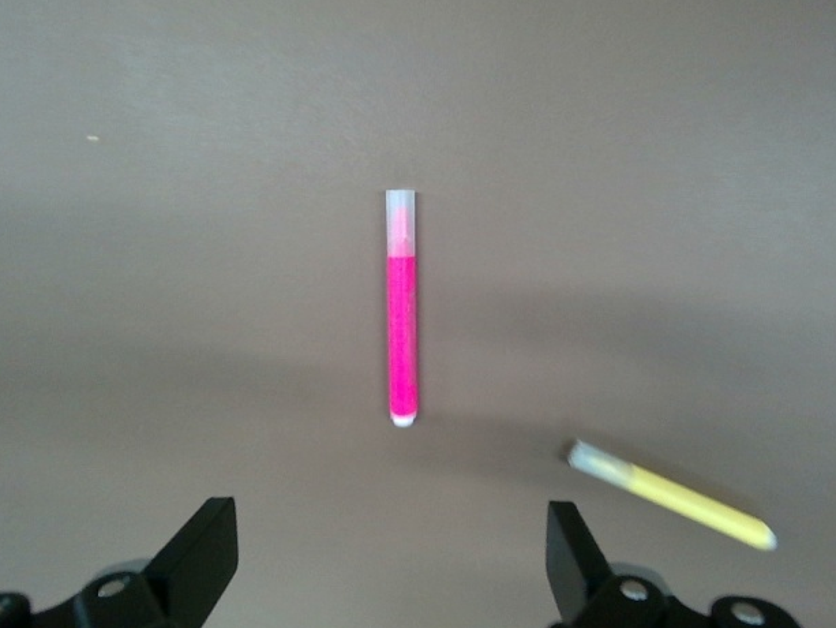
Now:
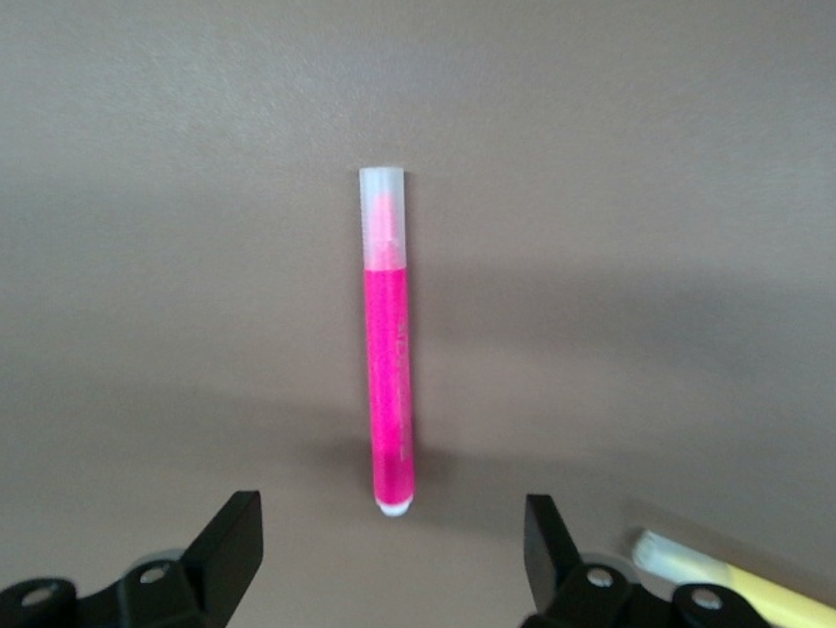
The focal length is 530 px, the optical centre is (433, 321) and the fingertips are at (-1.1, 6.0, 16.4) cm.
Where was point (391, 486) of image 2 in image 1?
[401, 403]
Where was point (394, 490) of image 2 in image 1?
[403, 406]
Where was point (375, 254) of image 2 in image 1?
[395, 252]
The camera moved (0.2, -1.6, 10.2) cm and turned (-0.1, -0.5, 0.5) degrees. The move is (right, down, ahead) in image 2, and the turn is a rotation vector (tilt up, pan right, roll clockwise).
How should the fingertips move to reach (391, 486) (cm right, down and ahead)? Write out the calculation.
Match in image 1: (401, 403)
Lens distortion: small
With the camera's turn undone = (401, 403) rotated by (0.1, 0.5, -0.5) degrees = (406, 402)
Shift in y = 402 − 486 = -84 px
Pixels from centre = 402 − 321 = 81 px
Depth = (focal length × move down − pixels from centre × move ahead) / shift = (530 × (-1.6) − 81 × 10.2) / (-84) = (-848 − 826.2) / (-84) = -1674.2 / (-84) = 19.9 cm
Right of the camera = (x − centre x) × depth / focal length = (391 − 433) × 19.9 / 530 = -1.6 cm
Down from the camera = (y − centre y) × depth / focal length = (486 − 321) × 19.9 / 530 = 6.2 cm
From the fingertips = (right, down, depth) − fingertips = (-1.6, 6.2, 19.9) − (-1.1, 6.0, 16.4) = (-0.5, 0.2, 3.5) cm
Between the fingers? no
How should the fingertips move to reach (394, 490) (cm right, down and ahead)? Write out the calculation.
Match in image 1: (403, 406)
Lens distortion: small
With the camera's turn undone = (403, 406) rotated by (0.1, 0.5, -0.5) degrees = (408, 405)
Shift in y = 405 − 490 = -85 px
Pixels from centre = 405 − 321 = 84 px
Depth = (focal length × move down − pixels from centre × move ahead) / shift = (530 × (-1.6) − 84 × 10.2) / (-85) = (-848 − 856.8) / (-85) = -1704.8 / (-85) = 20.1 cm
Right of the camera = (x − centre x) × depth / focal length = (394 − 433) × 20.1 / 530 = -1.5 cm
Down from the camera = (y − centre y) × depth / focal length = (490 − 321) × 20.1 / 530 = 6.4 cm
From the fingertips = (right, down, depth) − fingertips = (-1.5, 6.4, 20.1) − (-1.1, 6.0, 16.4) = (-0.4, 0.4, 3.7) cm
Between the fingers? no
